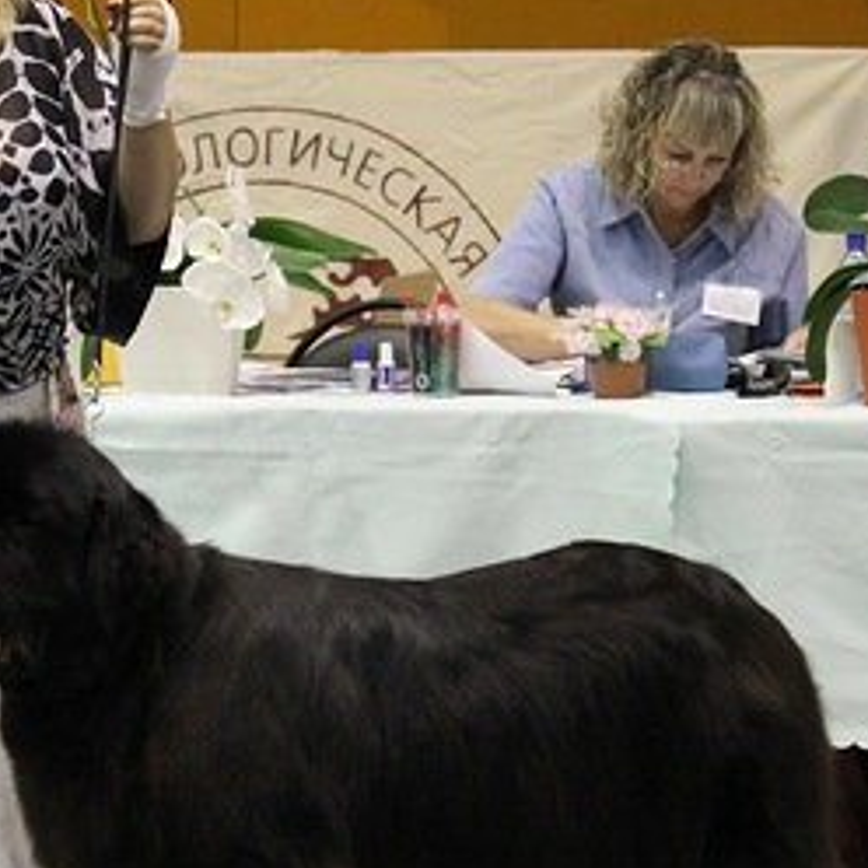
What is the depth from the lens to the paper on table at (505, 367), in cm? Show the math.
Edge pixels: (458, 344), (565, 388)
Real size across the line of sight ≈ 20.0 cm
Size in the image = √((565 − 458)² + (388 − 344)²) = 116 px
Focal length ≈ 3880 px
Depth = focal length × real size ÷ size in the image = 3880 × 20.0 ÷ 116 = 669.0 cm
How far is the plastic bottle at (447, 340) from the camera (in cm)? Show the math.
Edge pixels: (444, 286), (446, 394)
Real size across the line of sight ≈ 18.5 cm
Size in the image = √((446 − 444)² + (394 − 286)²) = 108 px
Depth = focal length × real size ÷ size in the image = 3880 × 18.5 ÷ 108 = 664.6 cm
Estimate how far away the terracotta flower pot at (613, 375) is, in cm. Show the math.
Edge pixels: (585, 378), (648, 378)
Real size across the line of sight ≈ 10.8 cm
Size in the image = 648 − 585 = 63 px
Depth = focal length × real size ÷ size in the image = 3880 × 10.8 ÷ 63 = 665.1 cm
